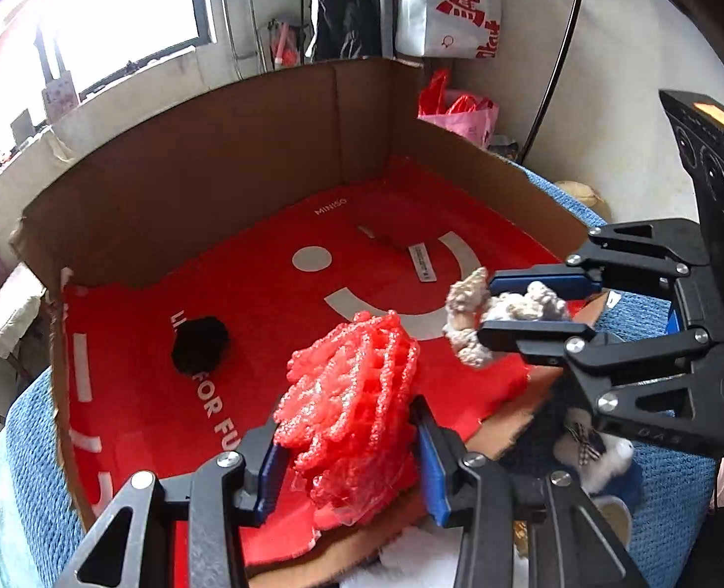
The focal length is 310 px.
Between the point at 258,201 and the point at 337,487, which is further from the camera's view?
the point at 258,201

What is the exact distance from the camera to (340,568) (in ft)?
0.278

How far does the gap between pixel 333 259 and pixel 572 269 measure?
176 millimetres

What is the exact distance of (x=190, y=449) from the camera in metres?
0.146

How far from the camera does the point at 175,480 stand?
0.202 feet

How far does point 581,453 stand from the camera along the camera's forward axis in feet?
0.415

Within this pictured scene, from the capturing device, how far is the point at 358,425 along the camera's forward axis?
7.8 centimetres

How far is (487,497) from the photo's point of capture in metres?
0.057

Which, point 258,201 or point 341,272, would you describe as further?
point 258,201

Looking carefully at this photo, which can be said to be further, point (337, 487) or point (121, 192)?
point (121, 192)

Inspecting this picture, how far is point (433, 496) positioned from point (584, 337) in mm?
87

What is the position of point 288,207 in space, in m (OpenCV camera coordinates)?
(-0.072, -0.086, 0.286)

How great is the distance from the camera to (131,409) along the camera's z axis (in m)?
0.144

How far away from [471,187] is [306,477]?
0.268m

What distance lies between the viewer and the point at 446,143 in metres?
0.253

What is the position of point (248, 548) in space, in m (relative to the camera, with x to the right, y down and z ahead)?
(-0.060, 0.133, 0.110)

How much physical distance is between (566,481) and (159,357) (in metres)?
0.243

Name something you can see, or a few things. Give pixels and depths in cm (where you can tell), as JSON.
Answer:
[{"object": "blue blanket", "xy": [28, 458]}, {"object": "white paper tag", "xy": [422, 262], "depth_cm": 23.9}, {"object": "black pom-pom", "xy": [200, 344], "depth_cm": 16.9}, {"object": "red mesh puff", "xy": [350, 403]}, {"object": "cardboard box", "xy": [231, 146], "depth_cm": 20.8}]
